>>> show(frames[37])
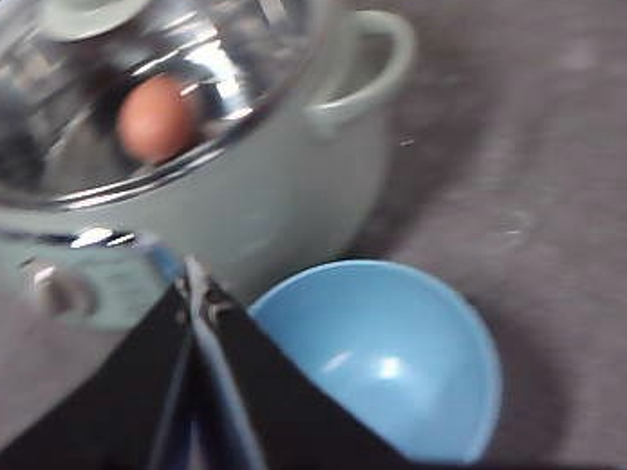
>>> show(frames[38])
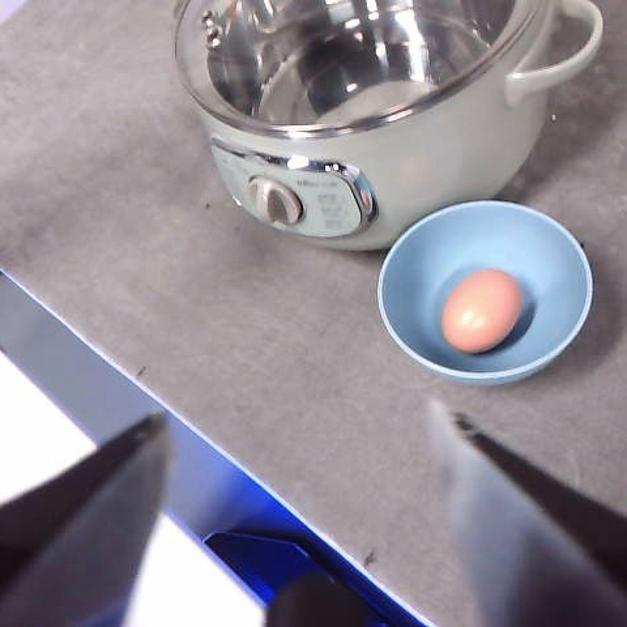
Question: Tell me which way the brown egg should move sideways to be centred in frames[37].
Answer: right

